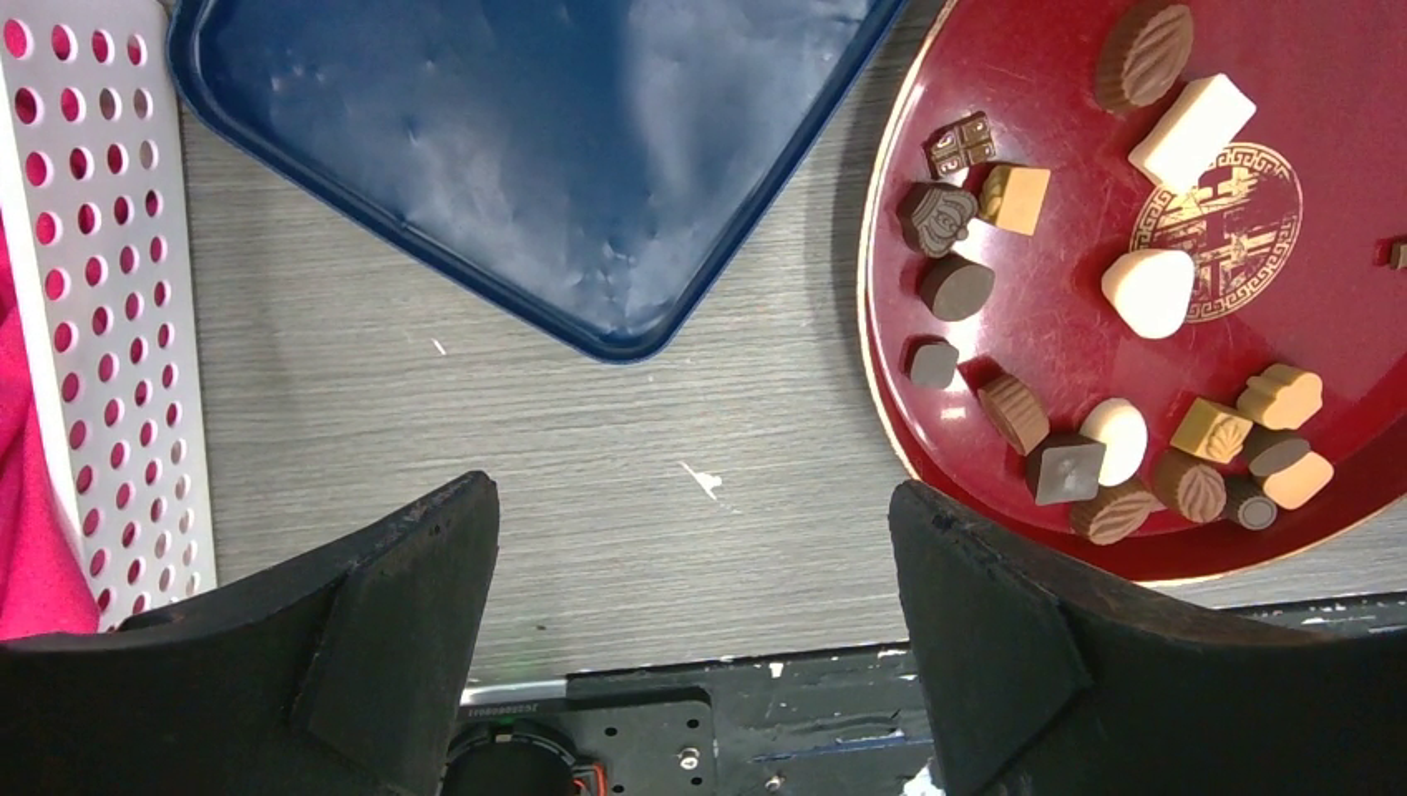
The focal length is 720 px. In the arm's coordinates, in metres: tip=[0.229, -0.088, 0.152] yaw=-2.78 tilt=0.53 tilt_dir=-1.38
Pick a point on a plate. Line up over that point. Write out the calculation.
Plate: at (1291, 219)
Going straight down, the gripper lands at: (662, 327)
Offset right in the picture ≈ 0.251 m
Offset up in the picture ≈ 0.039 m
Picture right, in the arm's axes = (cos(yaw), sin(yaw)) = (cos(-2.78), sin(-2.78)) = (-0.935, -0.354)
Picture up, in the arm's axes = (-sin(yaw), cos(yaw)) = (0.354, -0.935)
Move = offset right × picture right + offset up × picture up = 0.251 × (-0.935, -0.354) + 0.039 × (0.354, -0.935) = (-0.221, -0.125) m
Target = tip + move = (0.229, -0.088) + (-0.221, -0.125) = (0.008, -0.213) m
Distance to move = √((-0.221)² + (-0.125)²) = 0.254 m
Lined up before the move (within 0.02 m)? 0.254 ≥ 0.02, so no
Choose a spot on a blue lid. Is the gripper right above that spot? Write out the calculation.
Blue lid: at (559, 141)
Going straight down, the gripper lands at: (662, 327)
Offset right in the picture ≈ -0.034 m
Offset up in the picture ≈ 0.068 m
Picture right, in the arm's axes = (cos(yaw), sin(yaw)) = (cos(-2.78), sin(-2.78)) = (-0.935, -0.354)
Picture up, in the arm's axes = (-sin(yaw), cos(yaw)) = (0.354, -0.935)
Move = offset right × picture right + offset up × picture up = -0.034 × (-0.935, -0.354) + 0.068 × (0.354, -0.935) = (0.056, -0.052) m
Target = tip + move = (0.229, -0.088) + (0.056, -0.052) = (0.285, -0.140) m
Distance to move = √(0.056² + (-0.052)²) = 0.076 m
Lined up (within 0.02 m)? 0.076 ≥ 0.02, so no
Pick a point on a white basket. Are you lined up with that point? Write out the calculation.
White basket: at (95, 219)
Going straight down, the gripper lands at: (662, 327)
Offset right in the picture ≈ -0.163 m
Offset up in the picture ≈ 0.048 m
Picture right, in the arm's axes = (cos(yaw), sin(yaw)) = (cos(-2.78), sin(-2.78)) = (-0.935, -0.354)
Picture up, in the arm's axes = (-sin(yaw), cos(yaw)) = (0.354, -0.935)
Move = offset right × picture right + offset up × picture up = -0.163 × (-0.935, -0.354) + 0.048 × (0.354, -0.935) = (0.169, 0.013) m
Target = tip + move = (0.229, -0.088) + (0.169, 0.013) = (0.398, -0.075) m
Distance to move = √(0.169² + 0.013²) = 0.169 m
Lined up (within 0.02 m)? 0.169 ≥ 0.02, so no
